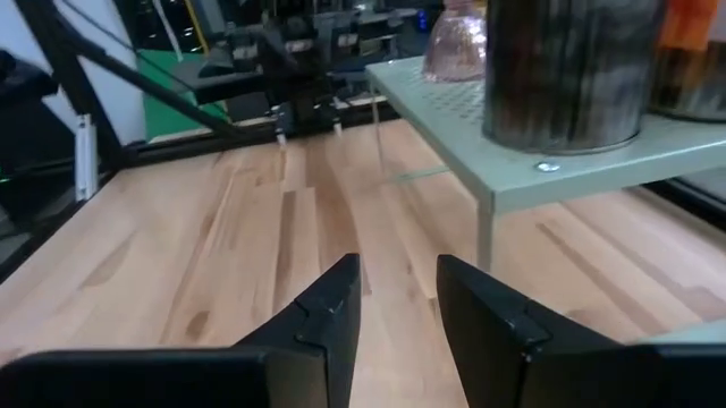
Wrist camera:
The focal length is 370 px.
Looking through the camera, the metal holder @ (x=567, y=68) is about 15.3 cm away.
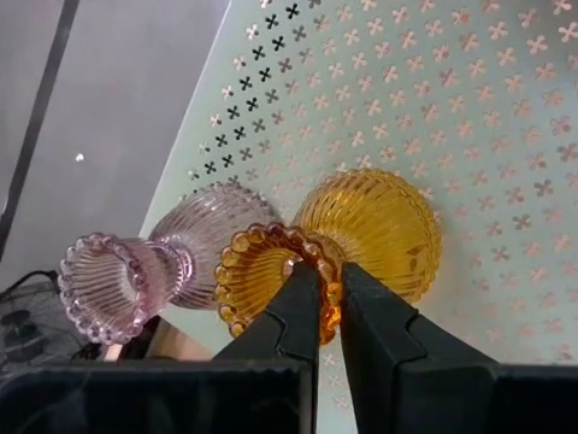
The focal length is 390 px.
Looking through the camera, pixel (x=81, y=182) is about 167.7 cm away.
